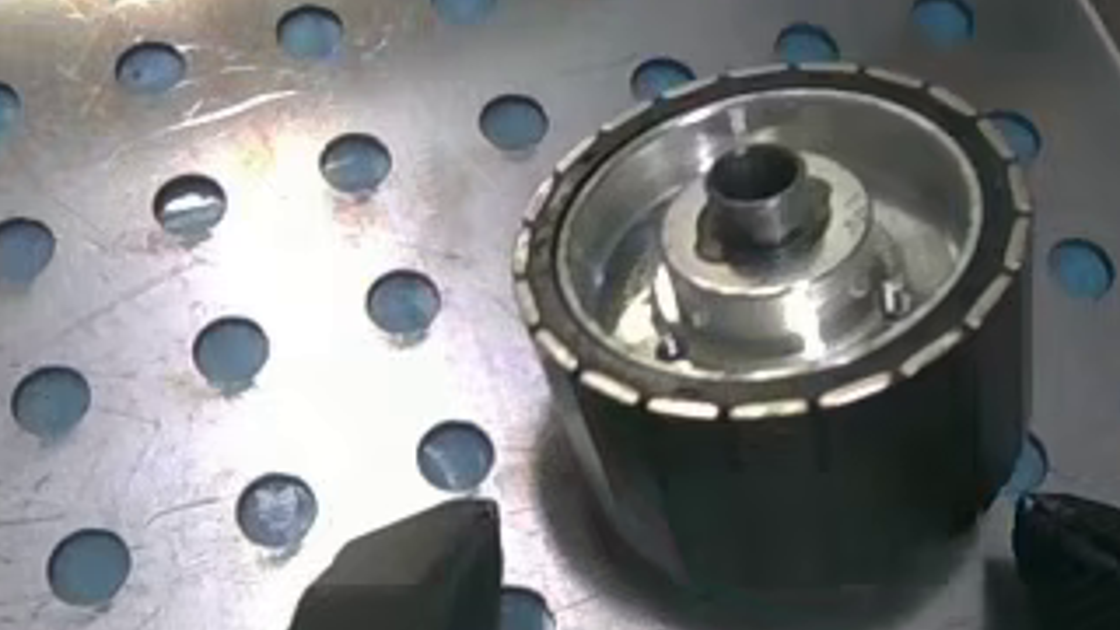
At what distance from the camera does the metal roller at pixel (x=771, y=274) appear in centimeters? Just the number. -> 10.0
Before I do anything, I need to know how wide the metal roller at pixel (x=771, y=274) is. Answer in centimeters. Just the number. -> 3.5
